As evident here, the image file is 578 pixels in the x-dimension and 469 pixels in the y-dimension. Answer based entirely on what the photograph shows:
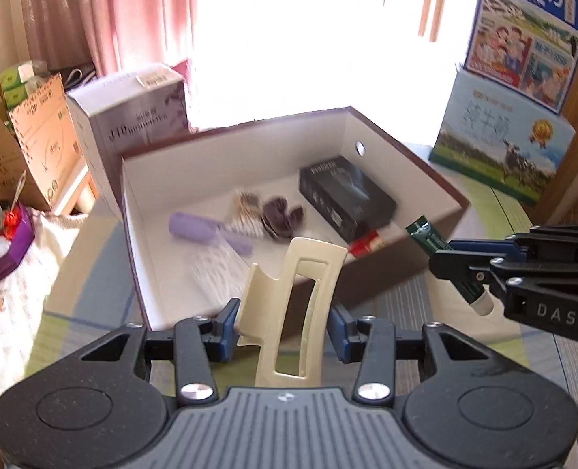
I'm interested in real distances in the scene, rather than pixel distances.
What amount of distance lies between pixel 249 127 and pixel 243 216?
120mm

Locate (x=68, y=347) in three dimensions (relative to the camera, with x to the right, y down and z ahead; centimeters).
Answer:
(-25.8, 13.4, 26.7)

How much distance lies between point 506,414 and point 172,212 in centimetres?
43.7

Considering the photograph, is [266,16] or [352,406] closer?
[352,406]

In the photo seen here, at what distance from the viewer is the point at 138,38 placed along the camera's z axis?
105.8 centimetres

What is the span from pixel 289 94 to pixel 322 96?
18.5 cm

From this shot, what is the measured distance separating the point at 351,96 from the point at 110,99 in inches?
59.49

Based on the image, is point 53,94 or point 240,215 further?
point 53,94

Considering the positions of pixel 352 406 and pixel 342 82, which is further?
pixel 342 82

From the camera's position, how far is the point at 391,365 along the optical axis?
0.070m

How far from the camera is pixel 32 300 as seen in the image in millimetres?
566

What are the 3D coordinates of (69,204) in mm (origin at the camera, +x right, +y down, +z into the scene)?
(-839, -115, 933)

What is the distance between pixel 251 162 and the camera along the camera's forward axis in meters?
0.427

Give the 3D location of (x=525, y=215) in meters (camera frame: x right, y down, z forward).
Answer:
(0.483, -0.037, 0.477)

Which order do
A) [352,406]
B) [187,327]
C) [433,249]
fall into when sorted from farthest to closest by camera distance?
1. [433,249]
2. [187,327]
3. [352,406]

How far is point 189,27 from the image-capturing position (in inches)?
41.08

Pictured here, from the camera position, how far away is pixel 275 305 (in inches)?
5.46

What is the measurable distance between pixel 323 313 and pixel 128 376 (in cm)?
9.3

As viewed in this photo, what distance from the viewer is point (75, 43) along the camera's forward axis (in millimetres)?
1017

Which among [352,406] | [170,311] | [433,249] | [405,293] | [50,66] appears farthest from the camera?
[50,66]

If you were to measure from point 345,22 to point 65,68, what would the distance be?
1442 millimetres

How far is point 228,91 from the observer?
1498mm

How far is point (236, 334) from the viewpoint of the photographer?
125 mm
